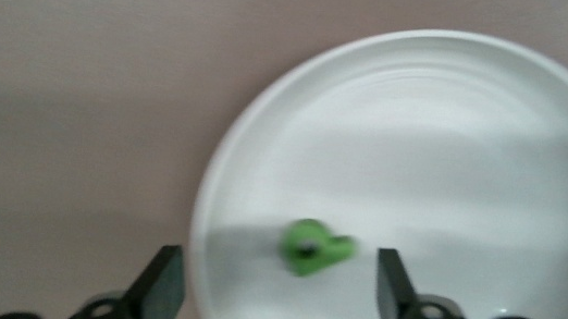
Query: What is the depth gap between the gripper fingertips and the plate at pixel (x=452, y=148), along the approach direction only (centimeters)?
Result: 3.6 cm
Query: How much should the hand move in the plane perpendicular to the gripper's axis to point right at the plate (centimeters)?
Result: right 7.7 cm; up 3.9 cm
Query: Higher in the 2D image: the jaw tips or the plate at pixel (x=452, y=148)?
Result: the plate at pixel (x=452, y=148)
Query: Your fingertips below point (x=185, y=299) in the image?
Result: no
